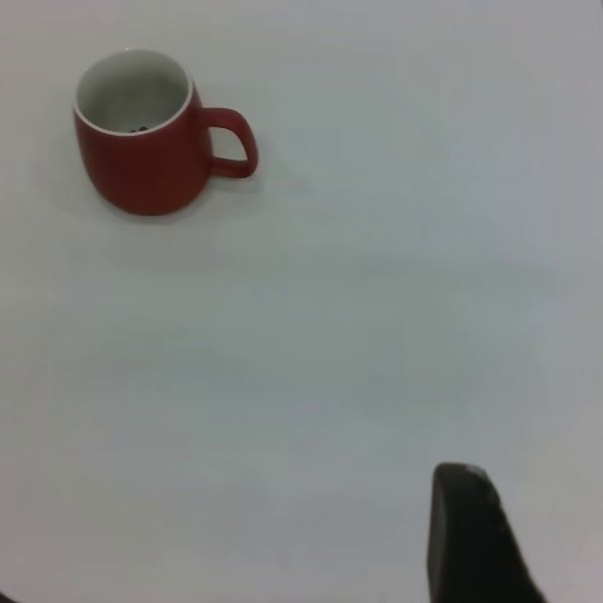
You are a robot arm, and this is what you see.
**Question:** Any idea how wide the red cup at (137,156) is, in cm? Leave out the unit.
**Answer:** 9.5

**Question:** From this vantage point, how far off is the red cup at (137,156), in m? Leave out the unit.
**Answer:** 0.502

